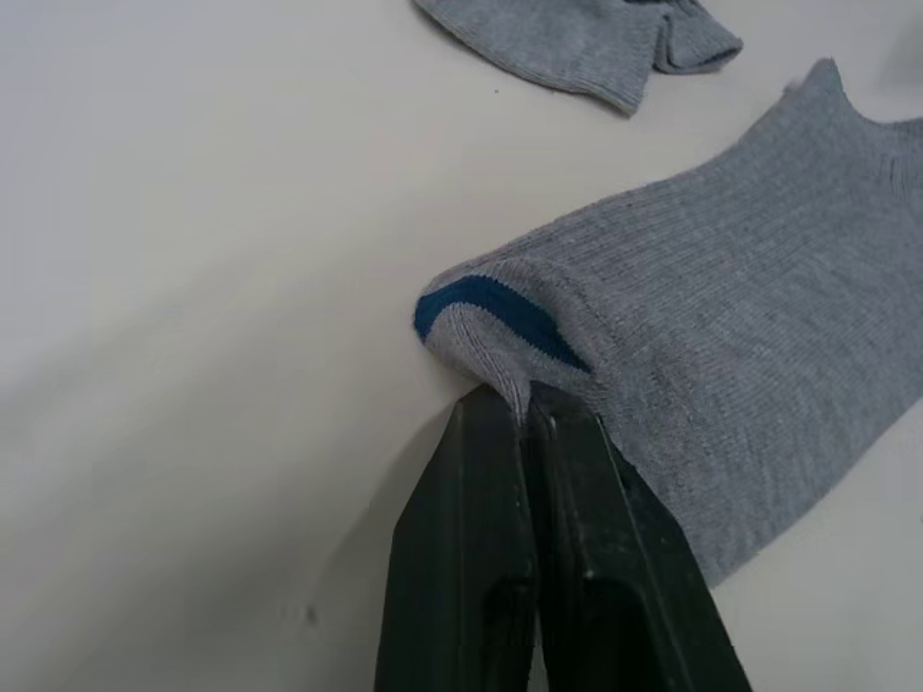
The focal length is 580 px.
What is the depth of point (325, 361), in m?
0.10
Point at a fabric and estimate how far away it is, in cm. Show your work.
Location: (729, 306)
Edges: (632, 190), (877, 435)
Size in pixels = √((877 − 632)² + (435 − 190)²) = 346 px
True size ≈ 6.9 cm
Distance = focal length × true size / size in pixels = 580 × 6.9 / 346 = 11.6 cm
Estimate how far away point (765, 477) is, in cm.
9.7
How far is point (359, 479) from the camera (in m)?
0.09
